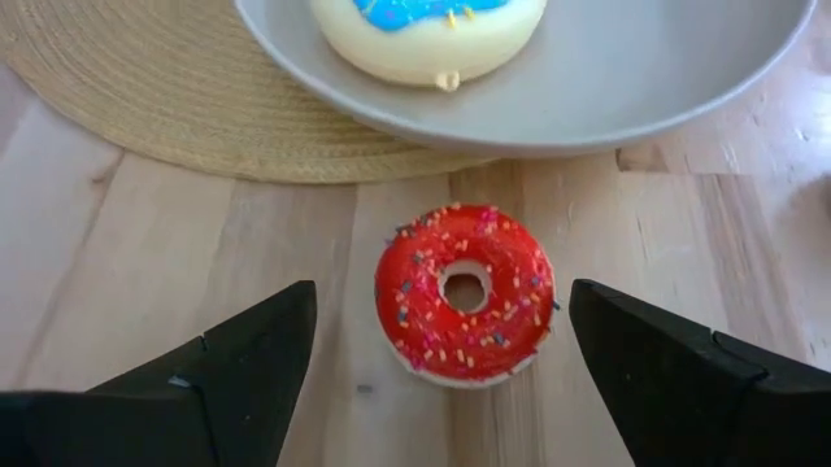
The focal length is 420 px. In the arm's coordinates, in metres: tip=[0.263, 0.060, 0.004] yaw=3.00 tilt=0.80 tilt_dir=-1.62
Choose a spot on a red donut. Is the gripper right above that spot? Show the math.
Red donut: pixel (464, 291)
Spot straight below the gripper: (455, 305)
Error right in the picture ≈ 0.002 m
Error up in the picture ≈ 0.007 m
Picture right, in the arm's axes = (cos(yaw), sin(yaw)) = (cos(3.00), sin(3.00)) = (-0.990, 0.141)
Picture up, in the arm's axes = (-sin(yaw), cos(yaw)) = (-0.141, -0.990)
Move = error right × picture right + error up × picture up = 0.002 × (-0.990, 0.141) + 0.007 × (-0.141, -0.990) = (-0.003, -0.007) m
Goal = tip + move = (0.263, 0.060) + (-0.003, -0.007) = (0.260, 0.053) m
Distance to move = √((-0.003)² + (-0.007)²) = 0.008 m
Lined up (within 0.02 m)? 0.008 < 0.02, so yes
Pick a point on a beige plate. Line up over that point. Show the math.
Beige plate: pixel (649, 105)
Spot straight below the gripper: (455, 305)
Error right in the picture ≈ 0.064 m
Error up in the picture ≈ 0.065 m
Picture right, in the arm's axes = (cos(yaw), sin(yaw)) = (cos(3.00), sin(3.00)) = (-0.990, 0.141)
Picture up, in the arm's axes = (-sin(yaw), cos(yaw)) = (-0.141, -0.990)
Move = error right × picture right + error up × picture up = 0.064 × (-0.990, 0.141) + 0.065 × (-0.141, -0.990) = (-0.073, -0.055) m
Goal = tip + move = (0.263, 0.060) + (-0.073, -0.055) = (0.190, 0.005) m
Distance to move = √((-0.073)² + (-0.055)²) = 0.091 m
Already lined up (within 0.02 m)? 0.091 ≥ 0.02, so no
